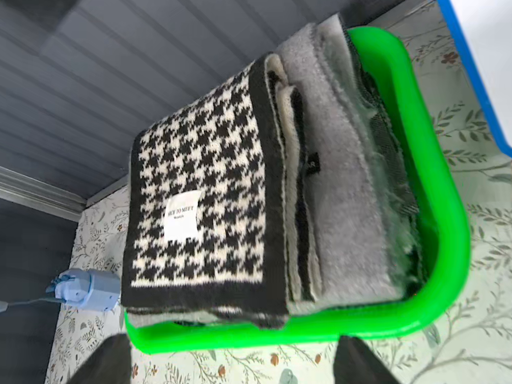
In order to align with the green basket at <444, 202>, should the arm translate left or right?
In the photo, the green basket at <444, 202> is found to the right of the gripper.

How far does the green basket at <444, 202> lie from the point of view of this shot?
The z-distance from the camera to the green basket at <444, 202> is 9.3 inches.

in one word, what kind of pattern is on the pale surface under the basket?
floral

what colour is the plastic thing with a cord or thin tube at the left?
light blue

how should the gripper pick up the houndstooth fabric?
pinch a folded edge gently and lift slowly so it doesn't snag or unfold.

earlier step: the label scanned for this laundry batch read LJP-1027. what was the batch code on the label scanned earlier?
LJP-1027

